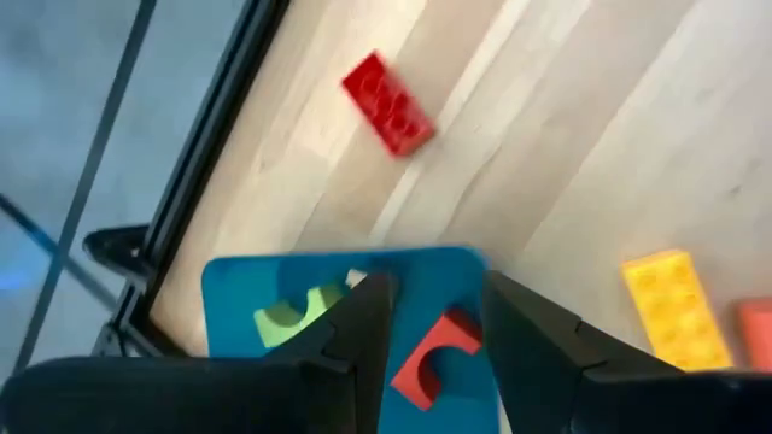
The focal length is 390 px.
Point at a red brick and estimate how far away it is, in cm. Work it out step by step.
Location: (386, 103)
Opposite edges: (366, 122), (407, 90)
Size in the image = sqrt((407 - 366)^2 + (122 - 90)^2) = 52 px
Physical size ≈ 3.3 cm
Depth = focal length * physical size / size in the image = 390 * 3.3 / 52 = 24.8 cm
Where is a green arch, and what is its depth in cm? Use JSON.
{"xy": [290, 320], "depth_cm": 28.6}
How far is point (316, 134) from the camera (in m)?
0.296
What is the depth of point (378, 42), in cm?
27.5
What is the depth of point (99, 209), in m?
1.614
